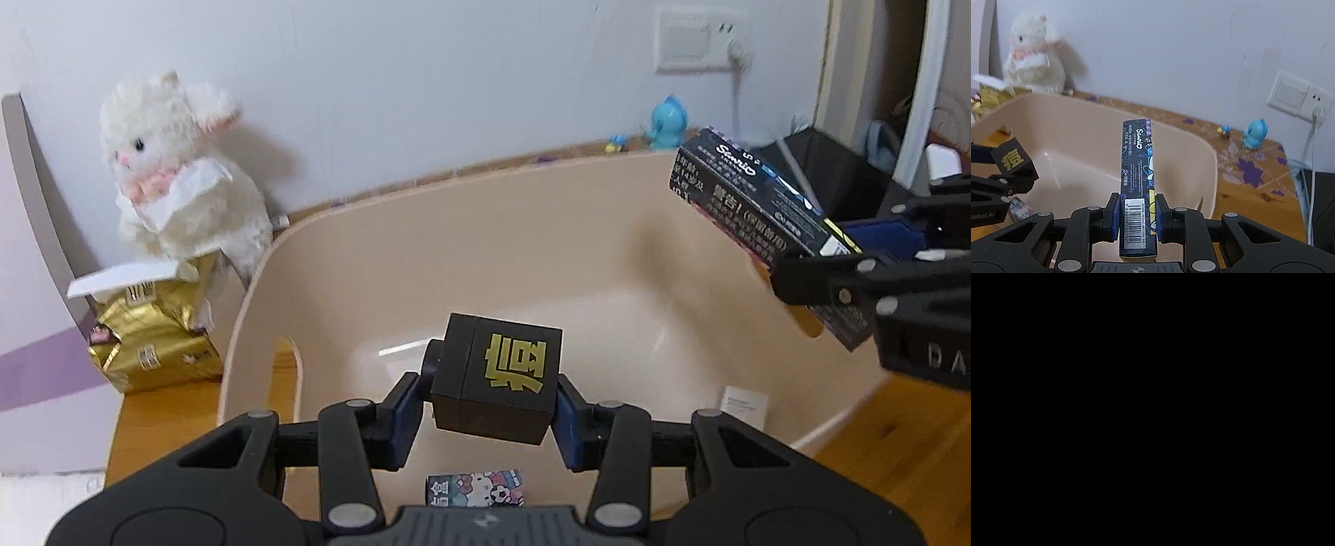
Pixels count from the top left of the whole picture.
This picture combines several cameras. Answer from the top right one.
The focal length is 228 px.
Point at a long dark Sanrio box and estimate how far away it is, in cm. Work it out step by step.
Pixel: (1138, 177)
Opposite edges: (1120, 190), (1154, 190)
Span in pixels = 1154 - 1120 = 34 px
True span ≈ 2.1 cm
Depth = focal length * true span / span in pixels = 228 * 2.1 / 34 = 14.1 cm
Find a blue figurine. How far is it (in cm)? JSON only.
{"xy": [1257, 133], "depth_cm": 44.8}
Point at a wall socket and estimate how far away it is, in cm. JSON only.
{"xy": [1298, 96], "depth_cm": 43.2}
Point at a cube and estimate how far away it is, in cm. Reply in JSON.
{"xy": [1013, 166], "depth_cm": 18.7}
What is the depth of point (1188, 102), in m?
0.54
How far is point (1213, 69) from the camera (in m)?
0.47
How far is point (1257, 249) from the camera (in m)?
0.06
